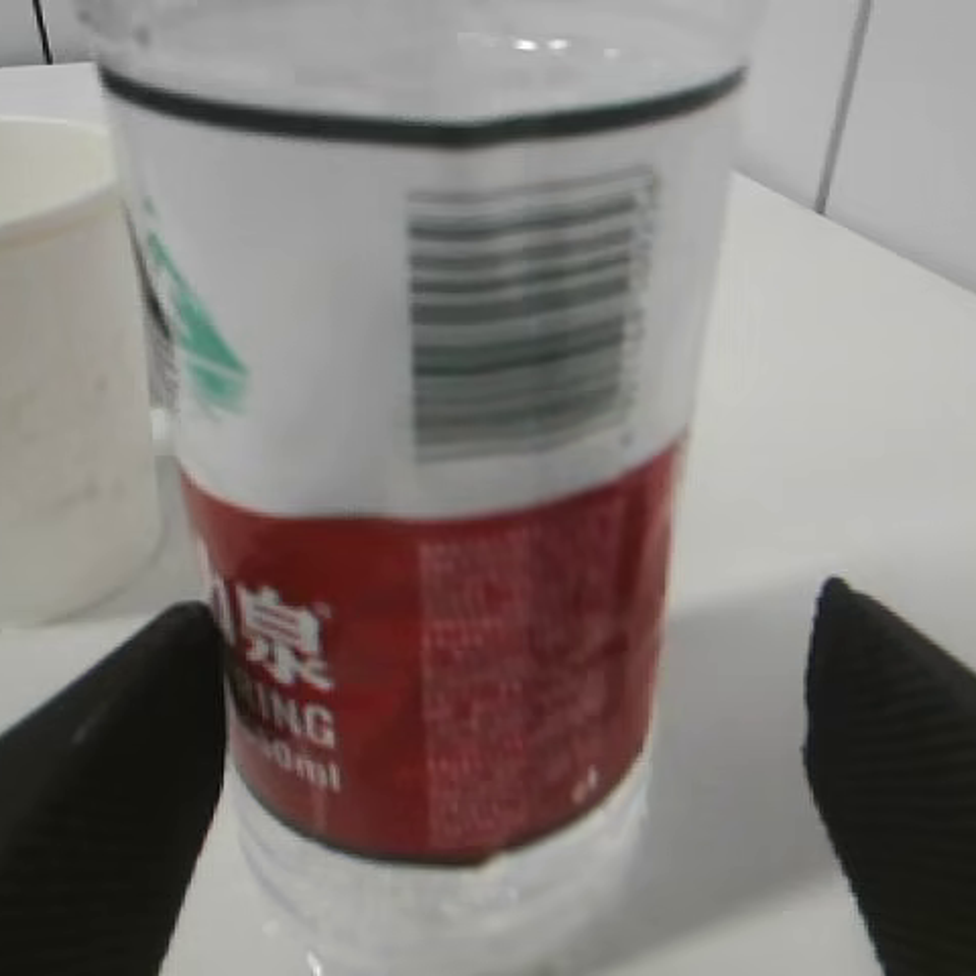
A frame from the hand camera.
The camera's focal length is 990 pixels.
To land the fingertips on the bottle, translate the gripper 0.01 m left, 0.06 m up and 0.02 m back.
